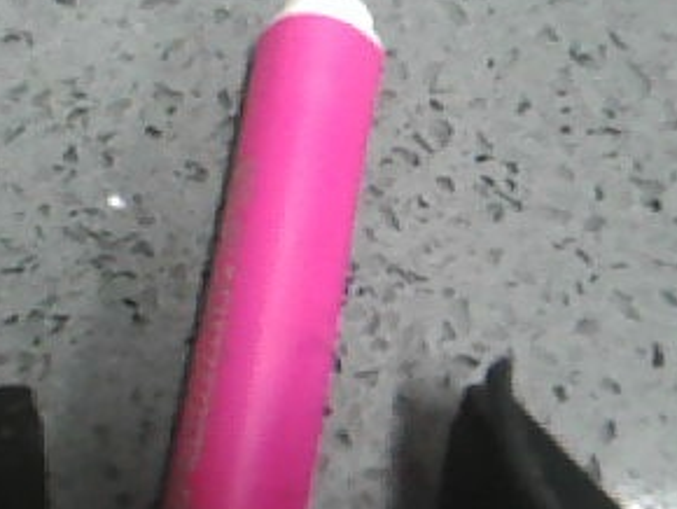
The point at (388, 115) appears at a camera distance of 15 cm.
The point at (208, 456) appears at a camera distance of 12 cm.
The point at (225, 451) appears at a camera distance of 12 cm.
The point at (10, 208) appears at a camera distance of 14 cm.
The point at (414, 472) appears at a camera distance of 13 cm.
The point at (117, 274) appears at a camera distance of 14 cm.
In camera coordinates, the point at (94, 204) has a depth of 14 cm.
